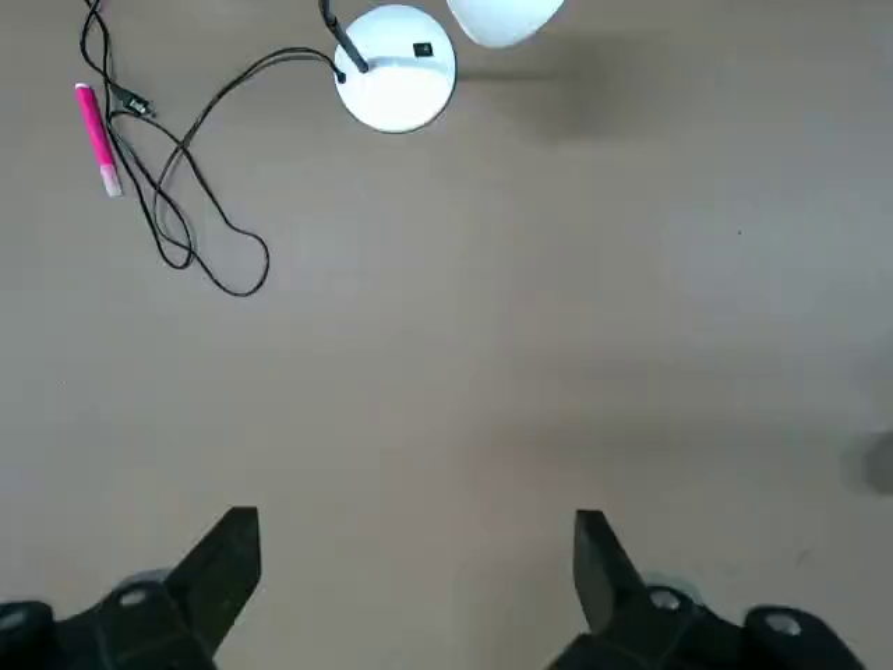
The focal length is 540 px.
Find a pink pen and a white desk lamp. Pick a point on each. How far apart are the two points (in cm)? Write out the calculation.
Pink pen: at (85, 94), depth: about 62.4 cm
White desk lamp: at (395, 56), depth: about 60.0 cm
Offset in the image plane: about 36.4 cm
Depth offset = 62.4 - 60.0 = 2.4 cm
Distance = sqrt(offset in the image plane^2 + depth offset^2) = sqrt(36.4^2 + 2.4^2) = 36.5 cm
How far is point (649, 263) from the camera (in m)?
0.62
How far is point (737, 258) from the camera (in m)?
0.62
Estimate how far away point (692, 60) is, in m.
0.60
